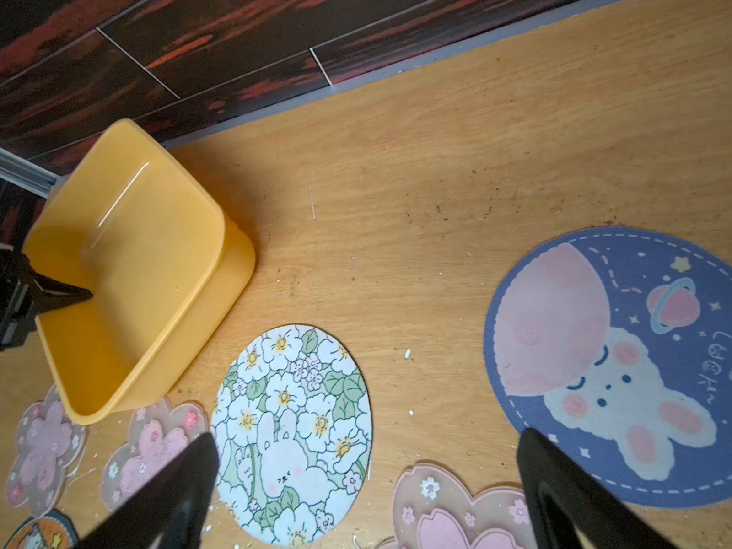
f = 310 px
Of the floral disc at (291,427) and the purple moon-bunny disc at (638,361), the one in front from the camera's view is the purple moon-bunny disc.
Of point (448,162) and point (116,311), the one in front from the camera's view is point (448,162).
Of point (711,60) and point (653,313), the one in front from the camera's view is point (653,313).
Of point (9,444) and point (650,44), the one in front from the camera's view is point (650,44).
The depth at point (50,25) is 0.35 metres.
